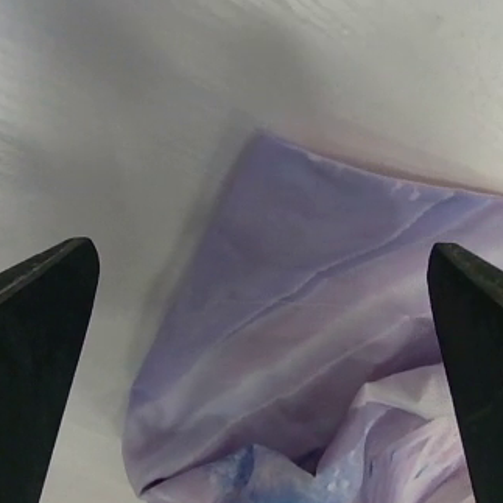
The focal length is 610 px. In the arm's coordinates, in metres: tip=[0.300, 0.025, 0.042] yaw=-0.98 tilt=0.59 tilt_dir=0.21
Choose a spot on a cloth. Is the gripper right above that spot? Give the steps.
Cloth: at (288, 422)
Going straight down, the gripper lands at: (244, 214)
Error right in the image ≈ 0.013 m
Error up in the image ≈ -0.076 m
Image right, in the arm's axes = (cos(yaw), sin(yaw)) = (cos(-0.98), sin(-0.98)) = (0.557, -0.830)
Image up, in the arm's axes = (-sin(yaw), cos(yaw)) = (0.830, 0.557)
Move = error right × image right + error up × image up = 0.013 × (0.557, -0.830) + (-0.076) × (0.830, 0.557) = (-0.056, -0.053) m
New position = tip + move = (0.300, 0.025) + (-0.056, -0.053) = (0.244, -0.028) m
Length of the move = √((-0.056)² + (-0.053)²) = 0.077 m
Lined up (within 0.02 m)? 0.077 ≥ 0.02, so no
